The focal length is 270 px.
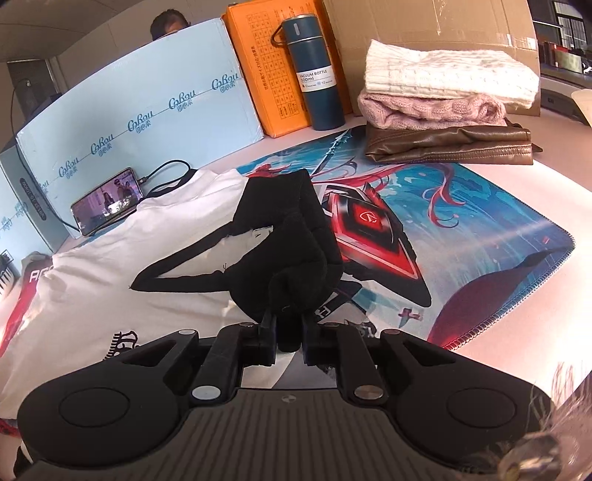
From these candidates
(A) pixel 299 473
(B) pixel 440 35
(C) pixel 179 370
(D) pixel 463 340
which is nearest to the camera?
(A) pixel 299 473

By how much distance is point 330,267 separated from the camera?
184mm

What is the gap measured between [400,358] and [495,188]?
0.809ft

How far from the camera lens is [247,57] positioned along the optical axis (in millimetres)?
422

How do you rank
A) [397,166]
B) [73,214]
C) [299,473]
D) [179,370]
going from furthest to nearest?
1. [73,214]
2. [397,166]
3. [179,370]
4. [299,473]

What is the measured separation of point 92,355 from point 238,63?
20.61 inches

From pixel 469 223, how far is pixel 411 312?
0.103m

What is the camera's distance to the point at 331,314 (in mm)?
173

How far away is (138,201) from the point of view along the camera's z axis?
472mm

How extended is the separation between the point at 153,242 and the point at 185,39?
385mm

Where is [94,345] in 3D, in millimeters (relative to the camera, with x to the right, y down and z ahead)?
(-181, 94, 202)

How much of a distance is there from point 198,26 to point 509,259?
574 mm

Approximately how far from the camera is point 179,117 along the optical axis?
1.494ft

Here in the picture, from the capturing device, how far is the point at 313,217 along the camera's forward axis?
0.246 m

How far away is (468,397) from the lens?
46 millimetres

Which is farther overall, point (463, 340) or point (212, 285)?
point (212, 285)

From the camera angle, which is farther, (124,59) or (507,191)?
(124,59)

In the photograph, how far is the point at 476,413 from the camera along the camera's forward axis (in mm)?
41

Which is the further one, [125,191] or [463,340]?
[125,191]

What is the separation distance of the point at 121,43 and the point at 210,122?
13.399 ft

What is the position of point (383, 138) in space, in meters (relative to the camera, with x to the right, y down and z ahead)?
(0.115, -0.129, 0.298)

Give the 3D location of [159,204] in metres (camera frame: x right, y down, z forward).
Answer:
(-0.198, -0.065, 0.395)

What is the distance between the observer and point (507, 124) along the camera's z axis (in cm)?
24.0
